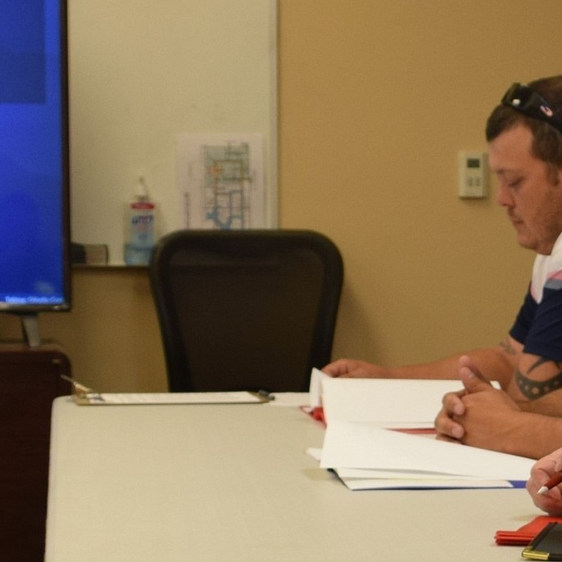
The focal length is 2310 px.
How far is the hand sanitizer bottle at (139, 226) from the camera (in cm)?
681.9
